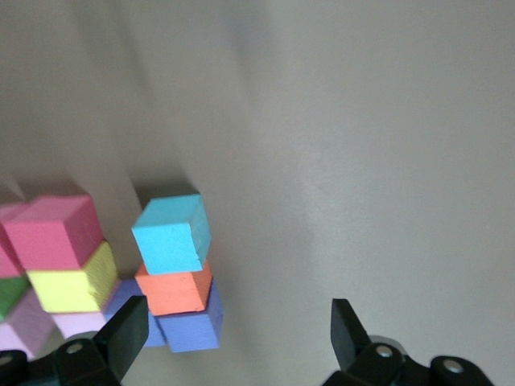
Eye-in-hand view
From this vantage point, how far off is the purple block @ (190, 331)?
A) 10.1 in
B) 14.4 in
B
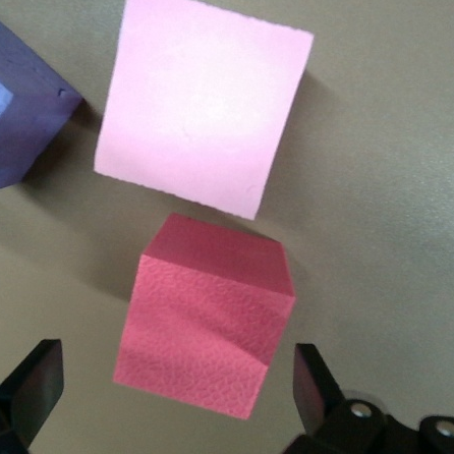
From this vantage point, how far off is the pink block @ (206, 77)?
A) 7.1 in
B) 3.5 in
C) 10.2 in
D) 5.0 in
D
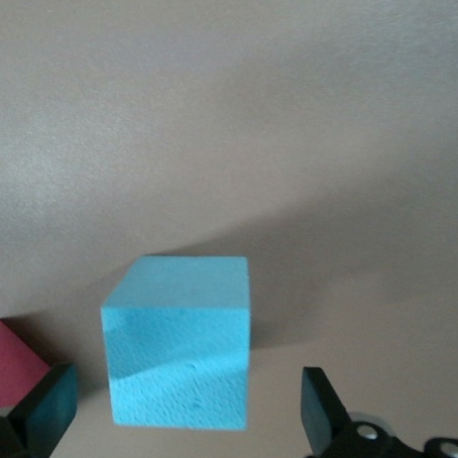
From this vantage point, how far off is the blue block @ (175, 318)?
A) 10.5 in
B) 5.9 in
B
